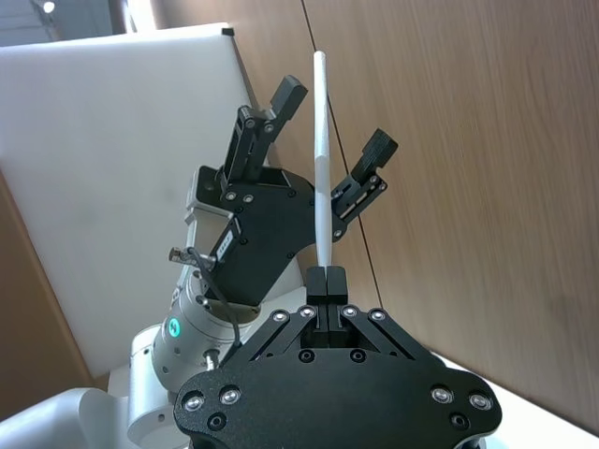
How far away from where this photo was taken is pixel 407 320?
1.966 feet

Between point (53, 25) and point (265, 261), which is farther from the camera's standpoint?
point (53, 25)

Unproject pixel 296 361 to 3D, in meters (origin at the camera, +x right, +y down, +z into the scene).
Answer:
(-0.002, 0.044, 0.118)

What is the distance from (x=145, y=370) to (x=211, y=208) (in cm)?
14.5

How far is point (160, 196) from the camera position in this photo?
35.26 inches

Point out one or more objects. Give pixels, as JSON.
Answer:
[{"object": "white straw", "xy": [321, 167]}]

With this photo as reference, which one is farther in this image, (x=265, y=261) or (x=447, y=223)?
(x=447, y=223)

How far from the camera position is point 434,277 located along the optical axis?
50.0cm

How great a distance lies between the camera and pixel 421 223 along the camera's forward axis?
0.490 metres

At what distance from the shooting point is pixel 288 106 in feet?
0.641

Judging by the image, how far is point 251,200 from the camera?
8.45 inches

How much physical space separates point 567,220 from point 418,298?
266mm

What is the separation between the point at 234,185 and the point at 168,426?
0.206 m

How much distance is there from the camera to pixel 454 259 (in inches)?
17.95

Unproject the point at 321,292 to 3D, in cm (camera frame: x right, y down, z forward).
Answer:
(0.9, 3.0, 16.3)

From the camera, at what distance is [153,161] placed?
0.883m

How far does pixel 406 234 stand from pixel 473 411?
443 mm

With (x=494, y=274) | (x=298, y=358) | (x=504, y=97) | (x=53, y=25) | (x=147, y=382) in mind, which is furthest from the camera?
(x=53, y=25)
